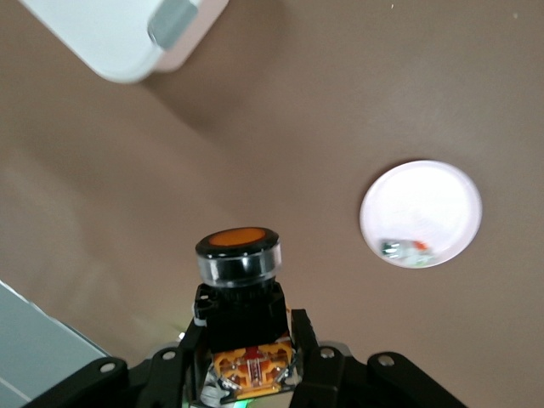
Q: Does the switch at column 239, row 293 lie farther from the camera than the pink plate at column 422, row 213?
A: Nope
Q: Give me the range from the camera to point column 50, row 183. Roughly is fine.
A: Roughly 668mm
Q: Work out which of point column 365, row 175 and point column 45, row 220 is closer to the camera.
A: Point column 365, row 175
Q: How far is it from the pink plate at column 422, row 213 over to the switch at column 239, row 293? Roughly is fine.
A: Roughly 497mm
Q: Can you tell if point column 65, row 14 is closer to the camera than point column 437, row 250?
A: Yep
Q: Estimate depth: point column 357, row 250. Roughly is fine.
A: Roughly 590mm
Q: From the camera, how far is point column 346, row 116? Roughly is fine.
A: Roughly 534mm
